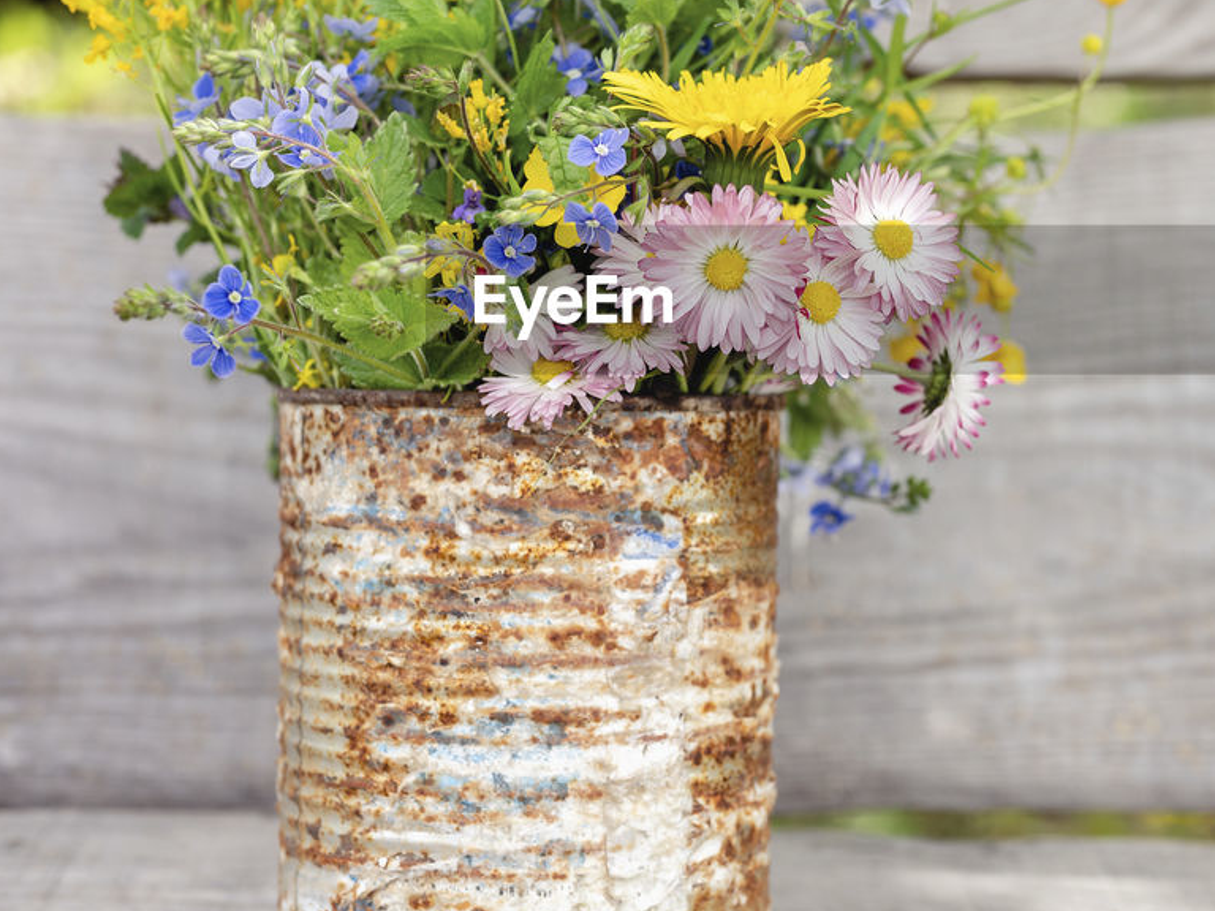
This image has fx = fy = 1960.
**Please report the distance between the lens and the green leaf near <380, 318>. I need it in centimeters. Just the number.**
37.9

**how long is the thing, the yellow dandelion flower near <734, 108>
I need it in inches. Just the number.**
1.8

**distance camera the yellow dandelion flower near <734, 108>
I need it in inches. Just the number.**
14.6

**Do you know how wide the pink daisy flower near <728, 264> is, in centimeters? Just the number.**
3.2

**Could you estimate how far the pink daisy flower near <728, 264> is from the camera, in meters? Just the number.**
0.378

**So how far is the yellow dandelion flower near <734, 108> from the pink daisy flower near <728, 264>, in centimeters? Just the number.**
3.1

